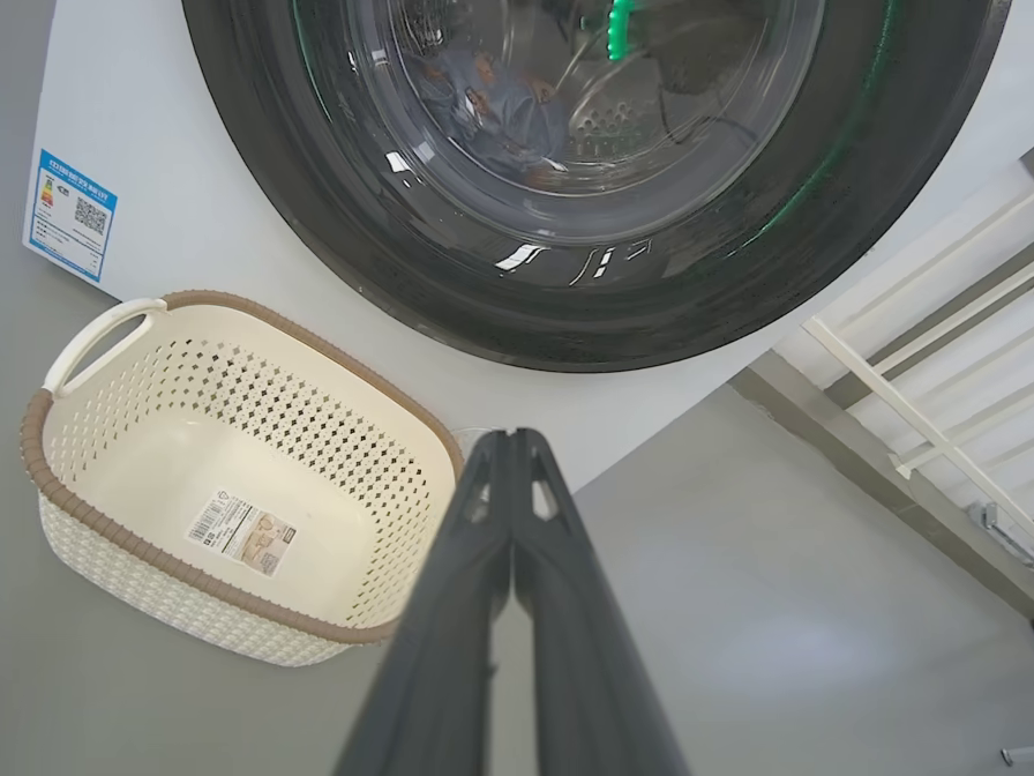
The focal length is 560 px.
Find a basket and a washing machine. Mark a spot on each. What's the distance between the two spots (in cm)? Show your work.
Basket: at (244, 471), depth ≈ 50.8 cm
Washing machine: at (546, 159), depth ≈ 42.3 cm
Gap in the image plane ≈ 37.0 cm
Depth gap = 50.8 - 42.3 = 8.5 cm
Distance = √(gap in the image plane² + depth gap²) = √(37.0² + 8.5²) = 38.0 cm
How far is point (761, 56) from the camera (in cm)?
35.0
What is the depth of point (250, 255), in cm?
46.6
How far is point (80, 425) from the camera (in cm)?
38.1
